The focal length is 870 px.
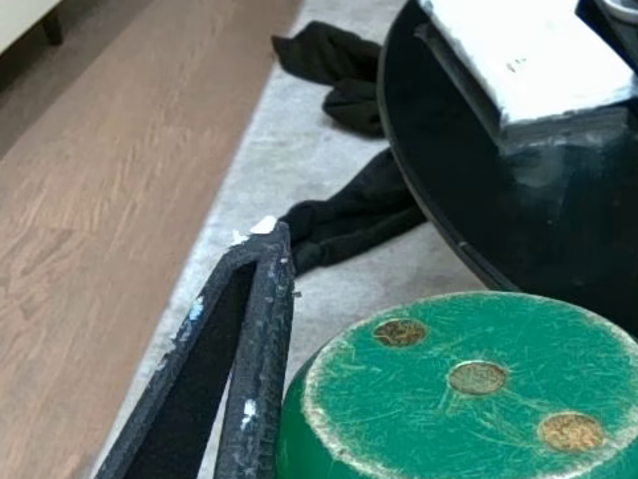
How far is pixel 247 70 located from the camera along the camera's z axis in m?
1.68

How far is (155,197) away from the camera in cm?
136.7

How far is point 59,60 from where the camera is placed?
177.7 centimetres

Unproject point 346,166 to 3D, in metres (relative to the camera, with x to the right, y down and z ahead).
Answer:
(0.045, -0.114, 1.385)

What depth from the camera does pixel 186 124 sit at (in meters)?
1.54

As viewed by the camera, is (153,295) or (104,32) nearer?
(153,295)

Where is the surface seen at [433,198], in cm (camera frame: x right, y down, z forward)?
(7.5, -2.7, 56.9)

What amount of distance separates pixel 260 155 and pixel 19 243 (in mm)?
392

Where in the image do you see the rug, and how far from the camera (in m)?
(280,151), 1.440 m

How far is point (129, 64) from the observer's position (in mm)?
1738

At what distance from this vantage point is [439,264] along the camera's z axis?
3.820 ft

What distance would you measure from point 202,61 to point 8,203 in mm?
514

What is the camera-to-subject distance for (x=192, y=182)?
1394 mm

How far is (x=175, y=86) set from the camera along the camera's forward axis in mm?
1655

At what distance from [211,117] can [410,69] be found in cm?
88.1

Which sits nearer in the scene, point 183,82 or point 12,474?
point 12,474

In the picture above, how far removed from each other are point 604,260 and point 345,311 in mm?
625

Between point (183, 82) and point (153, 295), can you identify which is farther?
point (183, 82)
